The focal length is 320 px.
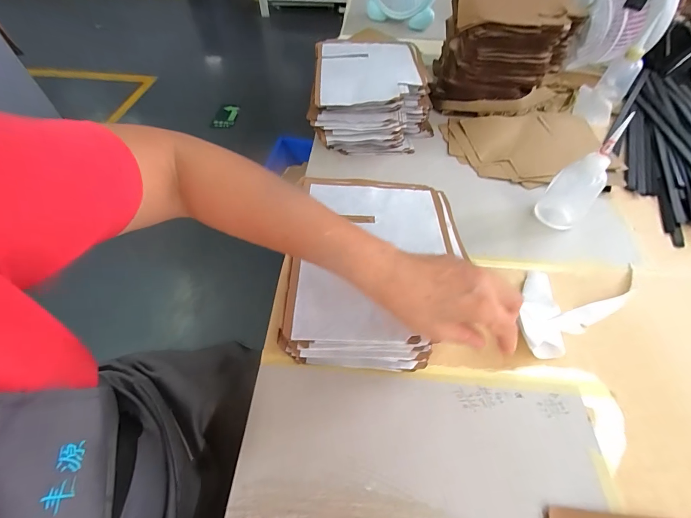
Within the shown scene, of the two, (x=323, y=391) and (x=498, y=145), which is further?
(x=498, y=145)

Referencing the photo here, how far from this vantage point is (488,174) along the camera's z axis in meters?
0.588

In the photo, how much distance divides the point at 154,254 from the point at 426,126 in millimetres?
632

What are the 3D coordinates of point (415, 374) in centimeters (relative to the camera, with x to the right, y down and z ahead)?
(8.1, 13.4, 37.0)

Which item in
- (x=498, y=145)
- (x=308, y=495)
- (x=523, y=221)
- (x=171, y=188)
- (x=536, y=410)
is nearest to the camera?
(x=171, y=188)

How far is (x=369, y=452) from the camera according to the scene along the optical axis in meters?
0.322

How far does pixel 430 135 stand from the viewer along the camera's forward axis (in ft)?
2.131

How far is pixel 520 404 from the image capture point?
353mm

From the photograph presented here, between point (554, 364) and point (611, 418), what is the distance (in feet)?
0.231

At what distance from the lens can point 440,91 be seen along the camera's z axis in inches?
26.89

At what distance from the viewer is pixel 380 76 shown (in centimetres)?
57.0

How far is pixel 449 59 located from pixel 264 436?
0.789m

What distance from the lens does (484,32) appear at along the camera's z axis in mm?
568

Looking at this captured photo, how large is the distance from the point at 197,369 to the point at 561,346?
48.8cm

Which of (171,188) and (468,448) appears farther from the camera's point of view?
(468,448)

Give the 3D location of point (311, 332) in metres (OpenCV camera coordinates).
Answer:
(-0.035, 0.076, 0.331)

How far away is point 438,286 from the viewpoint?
0.257m

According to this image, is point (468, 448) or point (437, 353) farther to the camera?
point (437, 353)

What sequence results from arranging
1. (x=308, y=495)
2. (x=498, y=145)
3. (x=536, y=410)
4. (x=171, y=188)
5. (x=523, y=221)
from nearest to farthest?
1. (x=171, y=188)
2. (x=308, y=495)
3. (x=536, y=410)
4. (x=523, y=221)
5. (x=498, y=145)

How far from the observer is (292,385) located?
0.357m

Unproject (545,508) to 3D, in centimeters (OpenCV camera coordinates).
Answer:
(18.6, 23.3, 29.8)

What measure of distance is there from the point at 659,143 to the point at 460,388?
647mm

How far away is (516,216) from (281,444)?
0.478 meters
